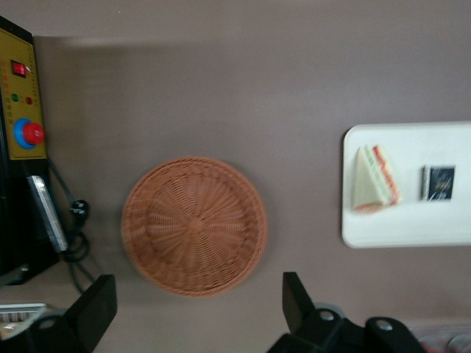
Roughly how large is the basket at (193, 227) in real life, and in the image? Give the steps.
True size ≈ 29.3 cm
Edges: (144, 176), (245, 277)
Size in pixels = √((245 − 144)² + (277 − 176)²) = 143 px
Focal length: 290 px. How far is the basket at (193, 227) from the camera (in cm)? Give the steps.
Depth = focal length × true size / size in pixels = 290 × 29.3 / 143 = 59.4 cm
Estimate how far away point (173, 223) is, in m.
0.618
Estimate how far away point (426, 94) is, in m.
0.601
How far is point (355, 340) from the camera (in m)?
0.098
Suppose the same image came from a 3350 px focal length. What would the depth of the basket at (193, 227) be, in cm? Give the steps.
Depth = focal length × true size / size in pixels = 3350 × 29.3 / 143 = 686.4 cm
